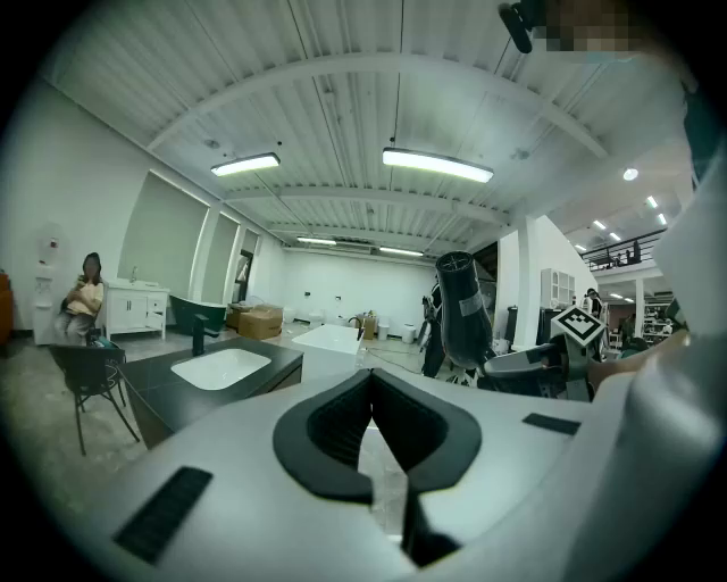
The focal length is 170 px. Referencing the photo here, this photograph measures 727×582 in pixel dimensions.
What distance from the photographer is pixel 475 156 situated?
4.895 ft

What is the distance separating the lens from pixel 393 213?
3235 mm

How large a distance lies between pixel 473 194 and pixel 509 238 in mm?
1322

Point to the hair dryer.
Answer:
(465, 308)

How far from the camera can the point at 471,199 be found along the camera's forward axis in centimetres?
230.3

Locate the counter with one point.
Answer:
(172, 370)

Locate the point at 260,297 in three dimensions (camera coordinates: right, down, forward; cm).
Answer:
(-326.4, 31.2, 476.7)

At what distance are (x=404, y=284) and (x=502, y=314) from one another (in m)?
2.824

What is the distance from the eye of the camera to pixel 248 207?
3423 mm

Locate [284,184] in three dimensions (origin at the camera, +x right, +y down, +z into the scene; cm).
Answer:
(-145.3, -181.2, 259.0)

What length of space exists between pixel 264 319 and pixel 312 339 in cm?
179.4

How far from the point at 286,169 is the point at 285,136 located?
0.695 m

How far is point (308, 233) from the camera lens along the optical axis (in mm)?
4429

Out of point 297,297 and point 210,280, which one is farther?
point 297,297

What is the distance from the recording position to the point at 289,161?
2.015 metres

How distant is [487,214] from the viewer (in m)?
2.354

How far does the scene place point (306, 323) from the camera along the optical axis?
5489 millimetres

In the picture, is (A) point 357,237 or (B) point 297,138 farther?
(A) point 357,237

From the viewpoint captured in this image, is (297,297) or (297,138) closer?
(297,138)
